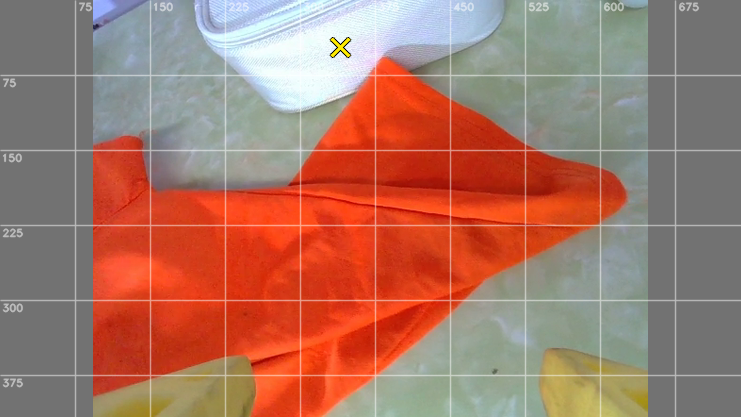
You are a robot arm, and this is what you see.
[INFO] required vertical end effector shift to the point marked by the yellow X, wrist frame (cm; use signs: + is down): -8
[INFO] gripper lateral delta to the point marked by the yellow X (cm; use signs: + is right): -4
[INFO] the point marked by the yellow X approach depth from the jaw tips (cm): 22
